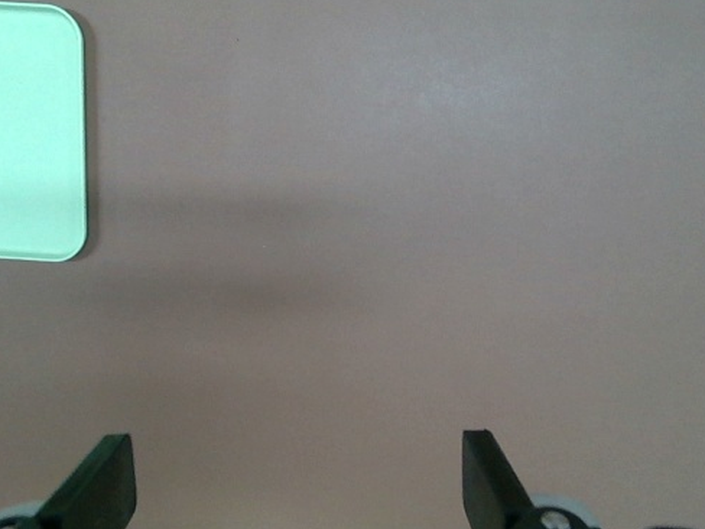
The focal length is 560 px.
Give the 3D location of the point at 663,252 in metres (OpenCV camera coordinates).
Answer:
(0.333, -0.014, 0.605)

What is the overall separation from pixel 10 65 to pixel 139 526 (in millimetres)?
549

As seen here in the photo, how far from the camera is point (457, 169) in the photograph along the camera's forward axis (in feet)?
1.916

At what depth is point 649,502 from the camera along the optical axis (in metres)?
0.678

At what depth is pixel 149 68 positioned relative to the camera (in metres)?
0.558

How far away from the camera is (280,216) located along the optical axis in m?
0.595

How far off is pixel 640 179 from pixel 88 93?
584mm

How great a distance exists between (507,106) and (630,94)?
4.92 inches

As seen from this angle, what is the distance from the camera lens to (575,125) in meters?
0.573

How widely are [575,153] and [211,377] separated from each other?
466 millimetres

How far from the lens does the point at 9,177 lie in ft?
1.905

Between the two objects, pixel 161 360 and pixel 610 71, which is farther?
pixel 161 360

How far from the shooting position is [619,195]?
59.1 centimetres

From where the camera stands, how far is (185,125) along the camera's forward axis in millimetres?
572

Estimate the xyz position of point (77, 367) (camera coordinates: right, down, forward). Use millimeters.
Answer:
(-316, 118, 636)

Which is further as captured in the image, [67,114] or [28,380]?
[28,380]

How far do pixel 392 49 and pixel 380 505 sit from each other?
1.697ft

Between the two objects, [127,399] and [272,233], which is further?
[127,399]

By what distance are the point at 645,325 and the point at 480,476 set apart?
0.574 m

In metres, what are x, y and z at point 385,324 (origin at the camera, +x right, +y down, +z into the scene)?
(0.035, 0.066, 0.625)

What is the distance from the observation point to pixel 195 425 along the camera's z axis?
654mm
